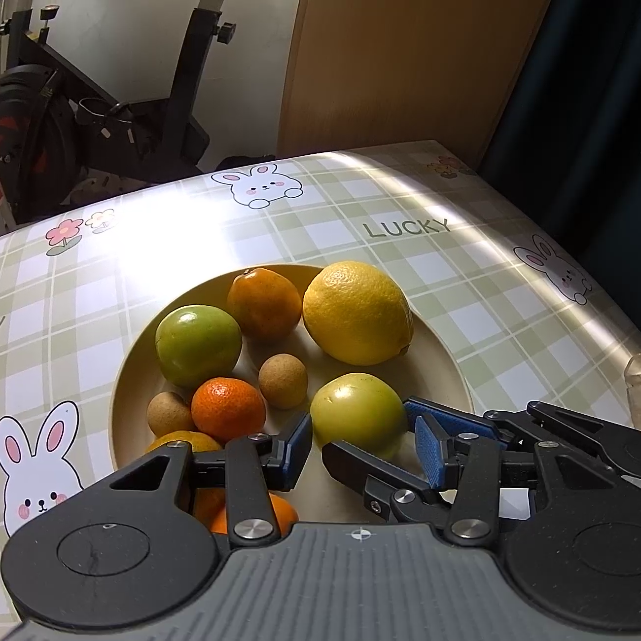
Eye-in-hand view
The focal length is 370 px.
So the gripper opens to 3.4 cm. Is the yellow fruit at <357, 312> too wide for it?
Yes.
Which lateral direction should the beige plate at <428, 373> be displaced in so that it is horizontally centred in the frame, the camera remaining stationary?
left
